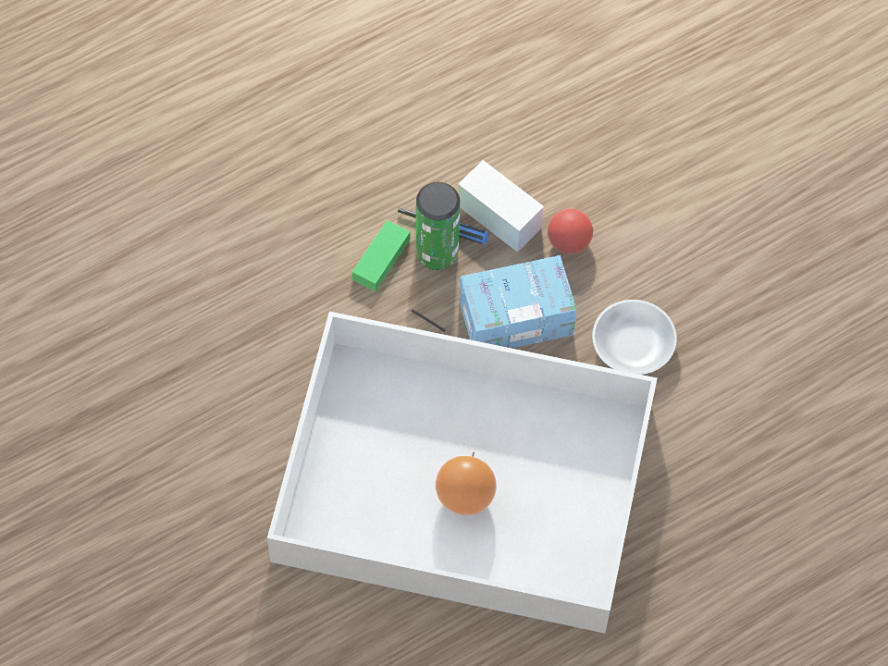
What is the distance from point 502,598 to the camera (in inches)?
110.15

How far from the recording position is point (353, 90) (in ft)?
10.36

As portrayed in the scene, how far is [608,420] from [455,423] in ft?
0.60

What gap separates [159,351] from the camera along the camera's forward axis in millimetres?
2984

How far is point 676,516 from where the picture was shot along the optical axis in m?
2.89

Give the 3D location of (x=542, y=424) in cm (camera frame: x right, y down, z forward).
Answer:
(11.9, 11.0, 294.2)

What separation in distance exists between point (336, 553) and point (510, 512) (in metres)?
0.23

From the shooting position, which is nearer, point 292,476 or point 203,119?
point 292,476

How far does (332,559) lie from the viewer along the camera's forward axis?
2.81 meters

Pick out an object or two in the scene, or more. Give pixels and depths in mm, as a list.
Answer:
- block (381, 255): 3024 mm
- box (519, 303): 2943 mm

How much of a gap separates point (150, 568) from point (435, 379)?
0.41m

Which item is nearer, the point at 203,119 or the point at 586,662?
the point at 586,662

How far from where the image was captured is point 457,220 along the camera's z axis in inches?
116.27

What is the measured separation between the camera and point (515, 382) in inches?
116.82

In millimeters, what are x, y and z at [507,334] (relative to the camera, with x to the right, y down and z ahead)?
(77, 2, 2953)

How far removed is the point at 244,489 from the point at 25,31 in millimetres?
720

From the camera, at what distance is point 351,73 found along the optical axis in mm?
3169
